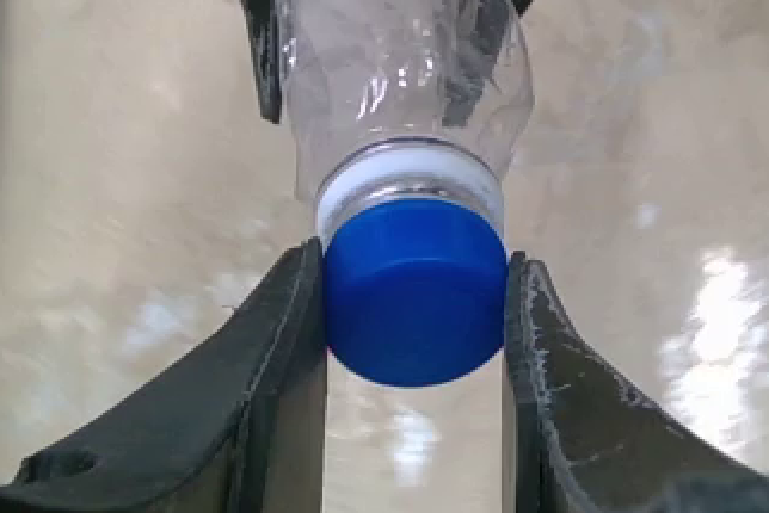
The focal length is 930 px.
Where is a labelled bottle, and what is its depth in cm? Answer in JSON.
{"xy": [407, 72], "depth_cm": 16.2}
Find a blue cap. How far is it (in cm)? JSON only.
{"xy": [416, 268], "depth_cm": 13.2}
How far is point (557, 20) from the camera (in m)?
0.388
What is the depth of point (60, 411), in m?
0.316
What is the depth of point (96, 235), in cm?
34.6
